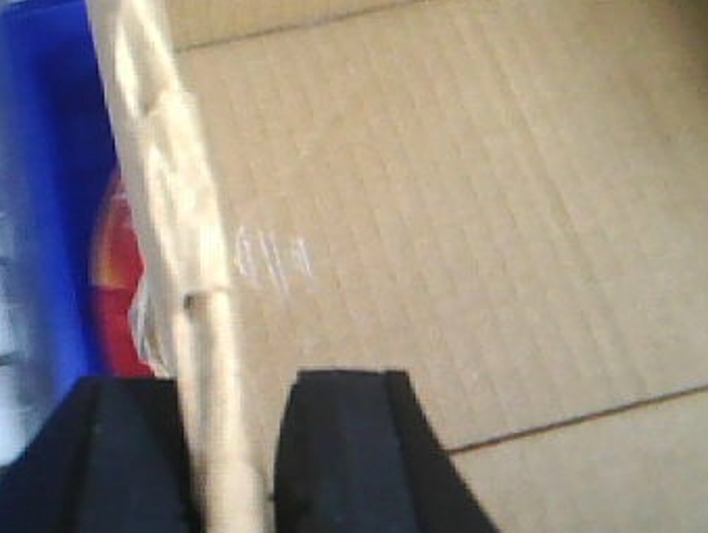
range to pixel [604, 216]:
33.5 centimetres
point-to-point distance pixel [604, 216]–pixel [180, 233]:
24.7 centimetres
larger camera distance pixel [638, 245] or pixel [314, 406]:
Pixel [638, 245]
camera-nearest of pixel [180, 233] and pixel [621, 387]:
Pixel [180, 233]
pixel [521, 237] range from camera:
32.9 centimetres
